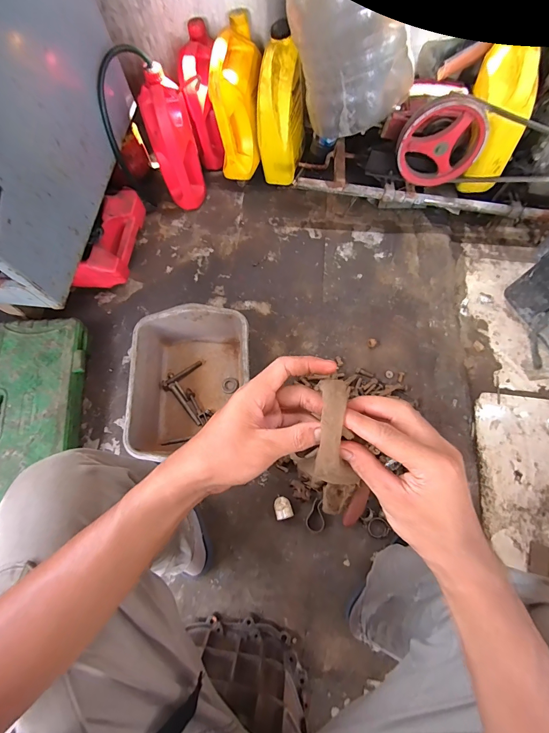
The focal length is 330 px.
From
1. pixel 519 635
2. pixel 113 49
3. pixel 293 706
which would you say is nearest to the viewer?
pixel 519 635

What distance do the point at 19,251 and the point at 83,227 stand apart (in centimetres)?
19.5

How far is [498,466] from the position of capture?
0.760 m

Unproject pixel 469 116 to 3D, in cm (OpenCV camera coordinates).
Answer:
(41.6, -53.1, 69.1)

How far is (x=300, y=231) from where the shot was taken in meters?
0.974

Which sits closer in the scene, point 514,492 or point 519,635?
point 519,635

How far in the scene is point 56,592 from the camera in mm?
231

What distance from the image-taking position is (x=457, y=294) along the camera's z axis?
0.906 meters

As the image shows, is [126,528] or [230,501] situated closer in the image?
[126,528]

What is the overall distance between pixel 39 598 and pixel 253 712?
405 millimetres

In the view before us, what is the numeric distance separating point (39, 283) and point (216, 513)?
590 mm

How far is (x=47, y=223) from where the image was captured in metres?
0.632

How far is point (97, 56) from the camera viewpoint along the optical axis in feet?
2.265

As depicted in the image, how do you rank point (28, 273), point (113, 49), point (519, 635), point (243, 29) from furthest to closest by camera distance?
point (243, 29)
point (113, 49)
point (28, 273)
point (519, 635)

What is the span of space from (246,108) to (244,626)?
1.207 m

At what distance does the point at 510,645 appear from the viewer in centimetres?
21.1

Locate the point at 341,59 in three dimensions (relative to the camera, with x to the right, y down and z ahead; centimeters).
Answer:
(13.7, -62.3, 66.0)

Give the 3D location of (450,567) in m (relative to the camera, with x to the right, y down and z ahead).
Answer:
(0.121, 0.138, 0.225)

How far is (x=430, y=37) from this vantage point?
2.468 feet

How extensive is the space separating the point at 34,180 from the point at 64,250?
12.9 centimetres

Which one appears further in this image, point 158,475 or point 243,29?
point 243,29

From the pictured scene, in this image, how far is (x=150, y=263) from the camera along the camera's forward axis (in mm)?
955

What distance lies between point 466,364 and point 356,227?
497 mm
